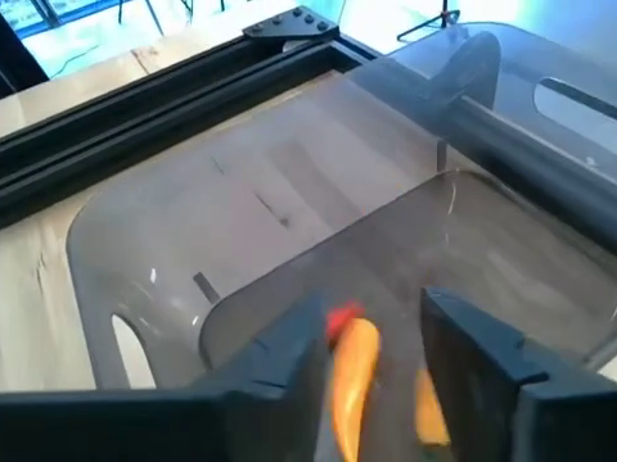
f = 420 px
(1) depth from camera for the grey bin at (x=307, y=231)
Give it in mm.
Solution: 230
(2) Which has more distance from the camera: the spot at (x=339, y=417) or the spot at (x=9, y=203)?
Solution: spot at (x=9, y=203)
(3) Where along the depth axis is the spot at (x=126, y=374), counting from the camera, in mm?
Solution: 197
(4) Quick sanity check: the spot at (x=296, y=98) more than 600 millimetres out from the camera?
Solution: nope
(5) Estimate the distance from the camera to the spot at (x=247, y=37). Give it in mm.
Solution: 351
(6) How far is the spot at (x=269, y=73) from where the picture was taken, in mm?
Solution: 311
